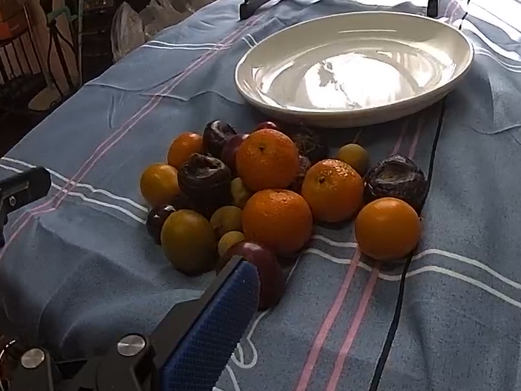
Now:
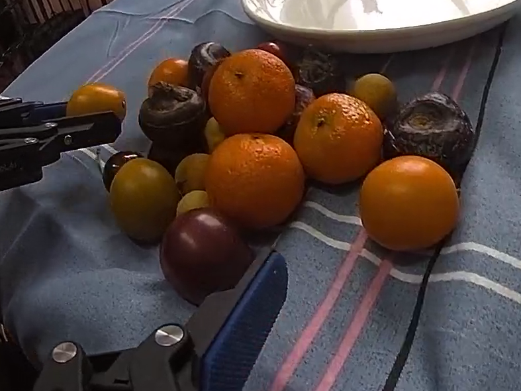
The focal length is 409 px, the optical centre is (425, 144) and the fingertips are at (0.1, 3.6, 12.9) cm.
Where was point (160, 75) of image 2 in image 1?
[179, 146]
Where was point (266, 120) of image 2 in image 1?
[281, 180]
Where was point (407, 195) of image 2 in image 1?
[387, 221]
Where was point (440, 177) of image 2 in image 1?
[407, 210]
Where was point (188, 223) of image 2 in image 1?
[240, 252]
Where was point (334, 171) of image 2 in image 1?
[334, 213]
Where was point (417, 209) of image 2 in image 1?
[395, 230]
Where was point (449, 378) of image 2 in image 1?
[427, 325]
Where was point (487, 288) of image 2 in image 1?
[444, 273]
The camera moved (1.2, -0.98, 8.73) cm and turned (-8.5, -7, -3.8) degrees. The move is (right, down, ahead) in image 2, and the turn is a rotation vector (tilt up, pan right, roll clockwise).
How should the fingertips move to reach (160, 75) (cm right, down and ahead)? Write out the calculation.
In image 1: (179, 146)
Lens distortion: too large to triangulate
Estimated depth ≈ 22.9 cm
Right of the camera ≈ -17.7 cm
Down from the camera ≈ -4.6 cm
From the fingertips = (right, down, depth) - fingertips = (-17.7, -4.6, 22.9) - (0.1, 3.6, 12.9) = (-17.8, -8.2, 10.0) cm
Is that point where the fingertips would close? no
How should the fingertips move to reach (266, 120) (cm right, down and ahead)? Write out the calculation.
In image 1: (281, 180)
Lens distortion: small
Corrected for the turn = (281, 180) rotated by (8.5, 7, 3.8) degrees = (335, 111)
Disparity in x = 335 - 266 = 69 px
Pixels from centre = 335 - 425 = -90 px
Depth = (focal length * move right - pixels from centre * move ahead) / disparity = (409 * 1.2 - (-90) * 8.73) / 69 = (490.8 - (-785.7)) / 69 = 1276.5 / 69 = 18.5 cm
Right of the camera ≈ -7.6 cm
Down from the camera ≈ -1.1 cm
From the fingertips = (right, down, depth) - fingertips = (-7.6, -1.1, 18.5) - (0.1, 3.6, 12.9) = (-7.7, -4.7, 5.6) cm
Is that point where the fingertips would close? no
